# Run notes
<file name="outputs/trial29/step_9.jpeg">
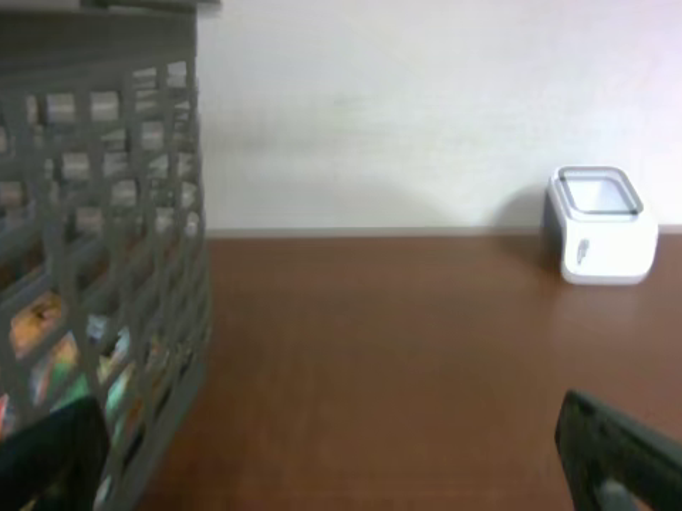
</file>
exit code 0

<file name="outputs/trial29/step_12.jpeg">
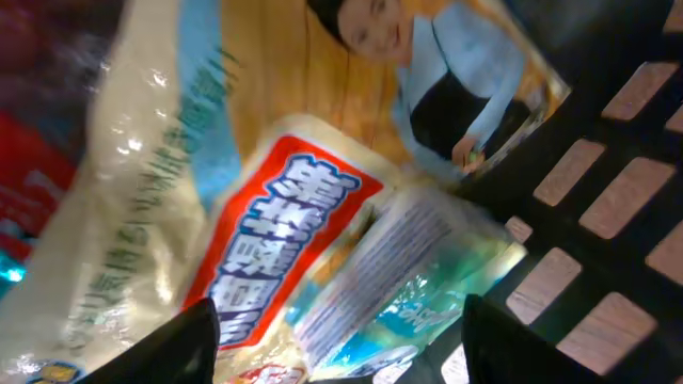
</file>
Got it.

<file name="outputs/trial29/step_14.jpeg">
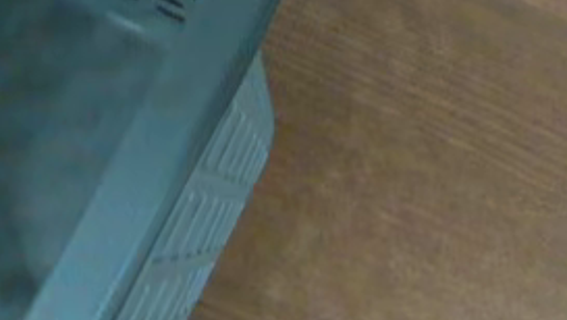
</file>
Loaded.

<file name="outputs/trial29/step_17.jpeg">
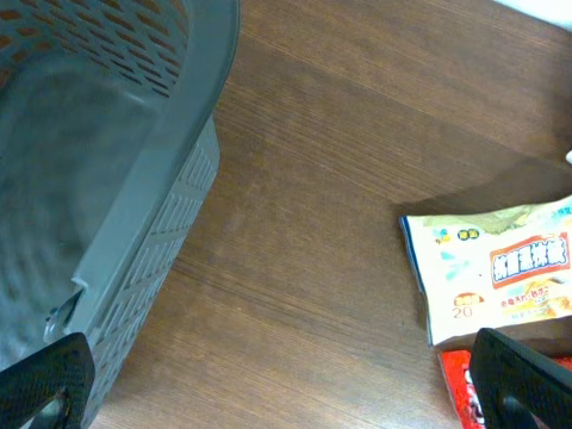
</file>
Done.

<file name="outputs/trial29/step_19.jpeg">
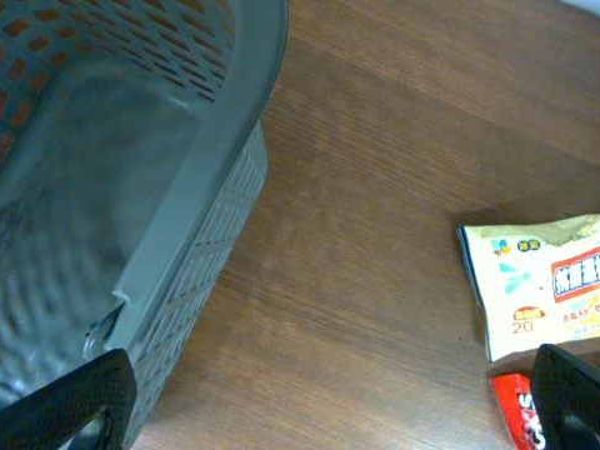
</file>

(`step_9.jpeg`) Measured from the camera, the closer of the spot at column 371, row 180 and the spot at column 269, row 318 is the spot at column 269, row 318.
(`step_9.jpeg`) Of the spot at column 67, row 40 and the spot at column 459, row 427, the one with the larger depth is the spot at column 459, row 427.
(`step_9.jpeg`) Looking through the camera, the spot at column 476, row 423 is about 0.332 m away.
